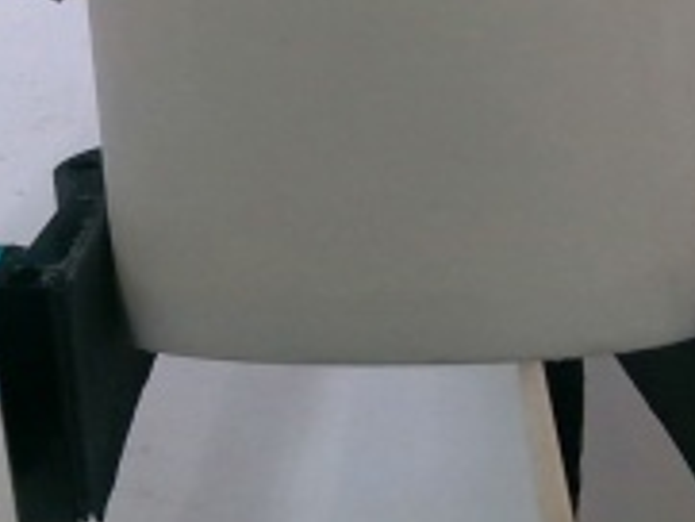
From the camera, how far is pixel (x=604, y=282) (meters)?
approximately 0.074 m
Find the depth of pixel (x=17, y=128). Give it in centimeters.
approximately 37.7 cm
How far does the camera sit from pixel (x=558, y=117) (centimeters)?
approximately 7.0 cm
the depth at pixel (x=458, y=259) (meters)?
approximately 0.071 m
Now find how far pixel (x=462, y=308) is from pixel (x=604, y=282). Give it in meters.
approximately 0.013 m
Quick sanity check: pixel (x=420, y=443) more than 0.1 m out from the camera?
yes
